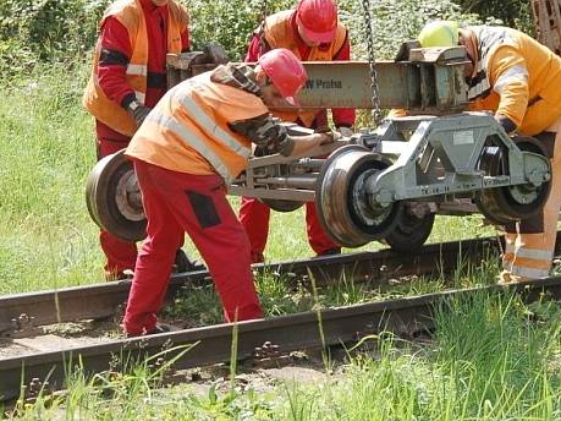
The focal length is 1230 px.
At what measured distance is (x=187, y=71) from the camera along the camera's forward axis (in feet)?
25.9

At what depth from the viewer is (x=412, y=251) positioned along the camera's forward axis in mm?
8594

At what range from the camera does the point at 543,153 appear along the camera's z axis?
7.57 metres

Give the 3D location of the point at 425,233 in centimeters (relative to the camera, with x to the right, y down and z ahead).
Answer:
(97, 15, 820)

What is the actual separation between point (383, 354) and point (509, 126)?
7.99ft

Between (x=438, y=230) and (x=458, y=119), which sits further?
(x=438, y=230)

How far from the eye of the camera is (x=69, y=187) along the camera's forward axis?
11.5 meters

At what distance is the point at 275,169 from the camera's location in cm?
840

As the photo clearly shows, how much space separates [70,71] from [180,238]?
8.82 meters

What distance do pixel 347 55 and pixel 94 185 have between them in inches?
95.4

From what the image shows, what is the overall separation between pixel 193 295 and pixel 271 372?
1535 mm

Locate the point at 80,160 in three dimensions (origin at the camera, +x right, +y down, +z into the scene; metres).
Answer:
(-2.00, -0.50, 12.40)

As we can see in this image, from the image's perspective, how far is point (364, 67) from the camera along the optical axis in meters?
7.53

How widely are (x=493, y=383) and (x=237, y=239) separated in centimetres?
182

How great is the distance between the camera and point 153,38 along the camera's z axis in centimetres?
801

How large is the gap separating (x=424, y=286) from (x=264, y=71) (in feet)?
8.01

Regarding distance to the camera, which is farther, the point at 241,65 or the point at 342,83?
the point at 342,83

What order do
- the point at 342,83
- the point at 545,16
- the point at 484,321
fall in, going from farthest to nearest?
the point at 545,16
the point at 342,83
the point at 484,321

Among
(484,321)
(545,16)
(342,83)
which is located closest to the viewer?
(484,321)

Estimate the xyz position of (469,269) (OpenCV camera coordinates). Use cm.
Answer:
(134, 42, 869)

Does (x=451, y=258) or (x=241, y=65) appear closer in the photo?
(x=241, y=65)

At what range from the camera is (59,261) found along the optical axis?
8.84 m

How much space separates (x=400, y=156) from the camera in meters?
7.03
